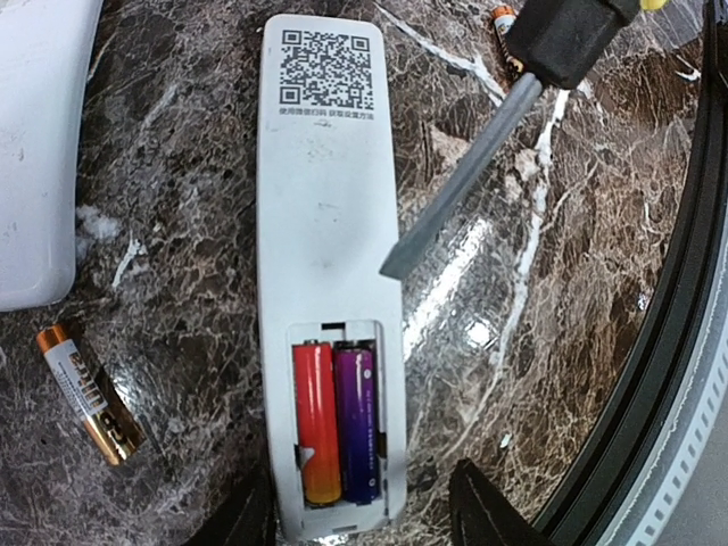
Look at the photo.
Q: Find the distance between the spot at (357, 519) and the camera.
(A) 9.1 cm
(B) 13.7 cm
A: (A)
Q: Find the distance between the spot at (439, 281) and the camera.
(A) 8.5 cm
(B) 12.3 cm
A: (B)
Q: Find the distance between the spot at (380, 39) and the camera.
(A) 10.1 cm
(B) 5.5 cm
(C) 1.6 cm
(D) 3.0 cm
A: (A)
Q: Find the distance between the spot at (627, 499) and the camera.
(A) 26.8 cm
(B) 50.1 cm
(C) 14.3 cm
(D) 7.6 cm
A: (C)
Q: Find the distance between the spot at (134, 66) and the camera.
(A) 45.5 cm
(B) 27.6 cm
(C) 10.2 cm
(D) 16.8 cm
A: (C)
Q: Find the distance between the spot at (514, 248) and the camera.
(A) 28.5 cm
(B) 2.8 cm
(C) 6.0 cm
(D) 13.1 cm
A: (D)
